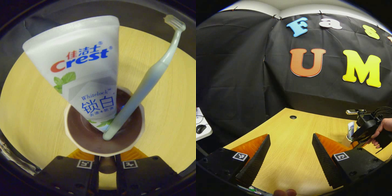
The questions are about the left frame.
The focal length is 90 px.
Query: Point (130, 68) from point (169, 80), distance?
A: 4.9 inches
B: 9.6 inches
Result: A
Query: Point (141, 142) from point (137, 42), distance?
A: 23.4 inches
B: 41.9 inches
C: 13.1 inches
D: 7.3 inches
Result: C
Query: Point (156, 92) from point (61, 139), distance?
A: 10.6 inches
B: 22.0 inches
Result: A
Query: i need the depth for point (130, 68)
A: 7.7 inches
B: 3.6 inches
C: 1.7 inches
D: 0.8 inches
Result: A
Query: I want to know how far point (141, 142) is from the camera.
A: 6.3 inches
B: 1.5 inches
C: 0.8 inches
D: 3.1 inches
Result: A
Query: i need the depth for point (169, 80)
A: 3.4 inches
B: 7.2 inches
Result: B
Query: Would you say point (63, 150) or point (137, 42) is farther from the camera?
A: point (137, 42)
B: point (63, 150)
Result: A
